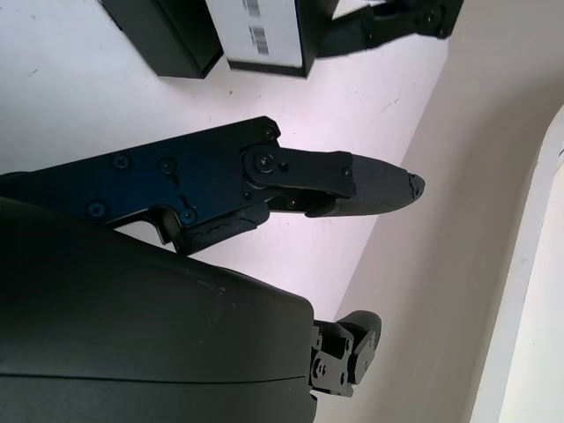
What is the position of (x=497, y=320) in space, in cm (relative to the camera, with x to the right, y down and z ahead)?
(35.6, 18.5, 58.8)

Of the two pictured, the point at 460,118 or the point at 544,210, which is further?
the point at 460,118

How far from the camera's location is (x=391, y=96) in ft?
1.872

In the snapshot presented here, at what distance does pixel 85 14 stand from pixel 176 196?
146 millimetres

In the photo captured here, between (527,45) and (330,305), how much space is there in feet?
2.575

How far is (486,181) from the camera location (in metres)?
0.775

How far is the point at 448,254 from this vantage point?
0.749 metres

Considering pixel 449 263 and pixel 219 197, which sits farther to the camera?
pixel 449 263

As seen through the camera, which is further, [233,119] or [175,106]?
[233,119]

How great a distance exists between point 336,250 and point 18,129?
499mm

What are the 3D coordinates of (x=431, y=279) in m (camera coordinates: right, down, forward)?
(0.305, 0.145, 0.742)

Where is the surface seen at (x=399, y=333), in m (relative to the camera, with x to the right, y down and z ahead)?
(0.232, 0.255, 0.727)

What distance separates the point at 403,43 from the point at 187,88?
1.389ft

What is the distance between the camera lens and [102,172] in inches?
2.83

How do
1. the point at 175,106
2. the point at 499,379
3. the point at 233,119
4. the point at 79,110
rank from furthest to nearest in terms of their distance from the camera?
1. the point at 499,379
2. the point at 233,119
3. the point at 175,106
4. the point at 79,110

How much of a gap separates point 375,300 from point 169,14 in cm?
69.6

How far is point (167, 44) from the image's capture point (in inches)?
6.77

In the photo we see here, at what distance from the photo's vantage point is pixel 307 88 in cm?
35.2

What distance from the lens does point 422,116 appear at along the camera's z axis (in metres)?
0.830

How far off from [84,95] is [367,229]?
2.052 feet

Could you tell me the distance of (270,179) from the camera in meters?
0.088

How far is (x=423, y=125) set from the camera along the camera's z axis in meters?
0.824

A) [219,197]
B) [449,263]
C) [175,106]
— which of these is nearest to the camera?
[219,197]
